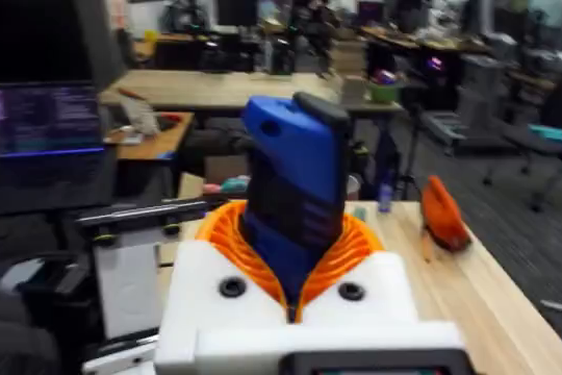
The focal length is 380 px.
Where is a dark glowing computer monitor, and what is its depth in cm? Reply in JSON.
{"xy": [44, 119], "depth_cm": 107.9}
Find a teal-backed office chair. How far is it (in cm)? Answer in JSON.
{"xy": [559, 141], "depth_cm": 216.2}
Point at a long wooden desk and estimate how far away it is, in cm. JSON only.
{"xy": [226, 93], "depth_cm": 237.6}
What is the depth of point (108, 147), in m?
1.17
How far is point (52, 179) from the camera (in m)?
1.02
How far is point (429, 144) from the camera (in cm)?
352.4
